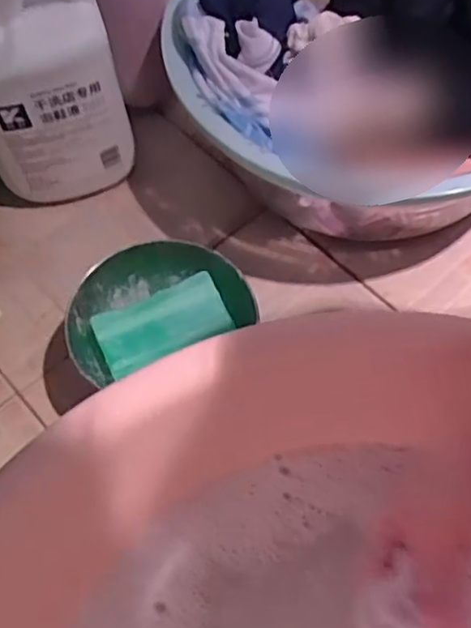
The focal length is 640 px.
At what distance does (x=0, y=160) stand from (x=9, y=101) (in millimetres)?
76

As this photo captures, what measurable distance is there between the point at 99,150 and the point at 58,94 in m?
0.074

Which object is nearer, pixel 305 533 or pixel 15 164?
pixel 305 533

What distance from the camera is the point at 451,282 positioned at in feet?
1.971

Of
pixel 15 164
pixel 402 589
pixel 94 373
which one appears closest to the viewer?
pixel 402 589

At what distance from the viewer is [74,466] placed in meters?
0.359

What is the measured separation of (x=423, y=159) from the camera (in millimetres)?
567

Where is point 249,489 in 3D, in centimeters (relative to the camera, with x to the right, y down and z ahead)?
(1.0, 12.5, 44.5)

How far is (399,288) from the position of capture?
604 mm

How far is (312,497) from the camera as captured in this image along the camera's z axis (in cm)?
43.8

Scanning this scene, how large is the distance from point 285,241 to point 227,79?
0.158m

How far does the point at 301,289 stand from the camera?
60.3 centimetres

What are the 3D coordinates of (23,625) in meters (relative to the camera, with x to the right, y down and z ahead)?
(-0.118, 0.175, 0.352)

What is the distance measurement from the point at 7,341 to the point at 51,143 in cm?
18.4

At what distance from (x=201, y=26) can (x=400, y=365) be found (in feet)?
1.160

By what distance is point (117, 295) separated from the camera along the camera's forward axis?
1.830 ft

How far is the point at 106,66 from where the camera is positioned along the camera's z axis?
22.85 inches

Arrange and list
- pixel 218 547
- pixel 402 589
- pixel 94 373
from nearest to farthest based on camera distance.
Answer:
pixel 402 589 → pixel 218 547 → pixel 94 373

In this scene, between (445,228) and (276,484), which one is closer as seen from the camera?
(276,484)

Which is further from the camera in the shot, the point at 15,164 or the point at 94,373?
the point at 15,164

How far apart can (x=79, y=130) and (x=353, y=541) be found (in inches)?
16.80

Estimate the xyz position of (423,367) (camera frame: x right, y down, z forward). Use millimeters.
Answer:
(111, 32, 368)

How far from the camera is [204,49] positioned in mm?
547
